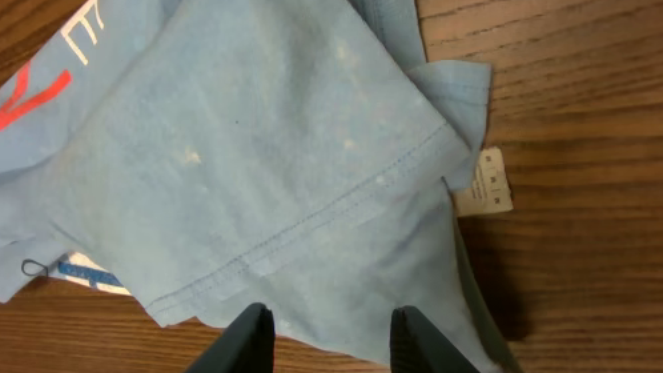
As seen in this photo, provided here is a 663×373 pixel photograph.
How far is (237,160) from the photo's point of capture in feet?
0.606

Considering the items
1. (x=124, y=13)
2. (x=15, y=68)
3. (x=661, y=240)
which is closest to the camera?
(x=661, y=240)

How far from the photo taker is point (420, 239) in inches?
6.99

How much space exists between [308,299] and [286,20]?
12.1 cm

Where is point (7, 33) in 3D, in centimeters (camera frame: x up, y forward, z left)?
(9.2, 25.4, 19.6)

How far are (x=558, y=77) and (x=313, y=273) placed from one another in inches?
5.06

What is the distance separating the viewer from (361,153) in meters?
0.172

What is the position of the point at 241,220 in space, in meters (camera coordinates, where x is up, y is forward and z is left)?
(-0.015, 0.197, 0.041)

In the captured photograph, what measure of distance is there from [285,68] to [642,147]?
0.448ft

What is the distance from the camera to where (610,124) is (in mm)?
160

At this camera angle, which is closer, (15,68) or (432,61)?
(432,61)

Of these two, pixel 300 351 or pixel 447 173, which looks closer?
pixel 447 173

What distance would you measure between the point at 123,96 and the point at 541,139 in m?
0.180

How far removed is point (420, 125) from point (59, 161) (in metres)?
0.188

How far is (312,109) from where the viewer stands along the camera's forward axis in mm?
172

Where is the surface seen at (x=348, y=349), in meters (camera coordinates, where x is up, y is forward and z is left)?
(-0.075, 0.201, -0.008)

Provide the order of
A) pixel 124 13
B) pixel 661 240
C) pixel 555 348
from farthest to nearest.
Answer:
pixel 124 13
pixel 555 348
pixel 661 240

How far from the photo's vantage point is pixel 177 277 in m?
0.222

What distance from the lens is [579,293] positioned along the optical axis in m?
0.177

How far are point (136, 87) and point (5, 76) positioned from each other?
13.9 cm

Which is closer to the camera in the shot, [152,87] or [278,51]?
[278,51]

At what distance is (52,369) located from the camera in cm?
30.4

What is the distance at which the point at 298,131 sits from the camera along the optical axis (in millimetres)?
175
